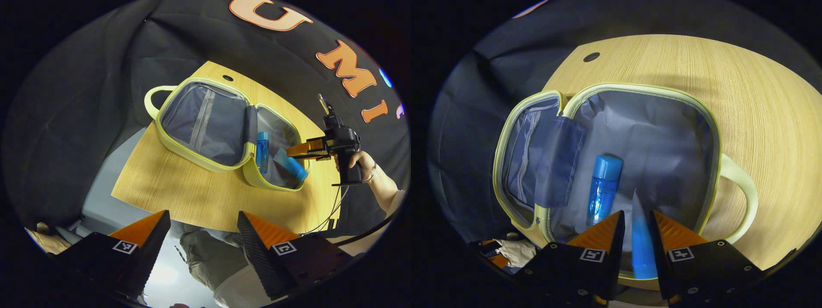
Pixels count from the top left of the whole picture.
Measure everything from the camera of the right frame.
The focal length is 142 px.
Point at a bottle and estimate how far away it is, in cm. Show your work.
Location: (601, 189)
Edges: (590, 189), (615, 194)
Span in the image = √((615 - 590)² + (194 - 189)²) = 25 px
Real span ≈ 3.5 cm
Depth = focal length × real span / span in the image = 142 × 3.5 / 25 = 19.9 cm
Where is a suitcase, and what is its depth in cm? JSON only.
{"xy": [659, 89], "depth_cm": 15.3}
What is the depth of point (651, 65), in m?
0.260
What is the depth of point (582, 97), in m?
0.193
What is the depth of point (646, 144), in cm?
20.2
